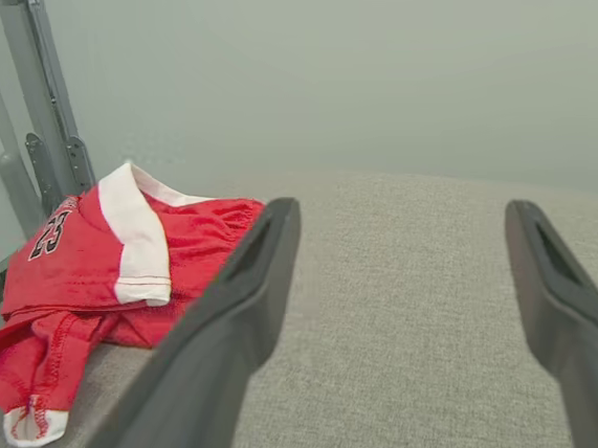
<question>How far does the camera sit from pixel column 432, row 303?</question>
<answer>Somewhere near 32 cm.</answer>
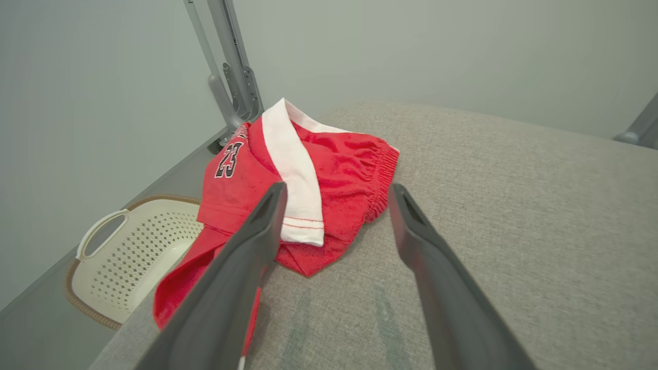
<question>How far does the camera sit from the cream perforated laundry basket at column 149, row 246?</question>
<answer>Somewhere near 55 cm.</answer>
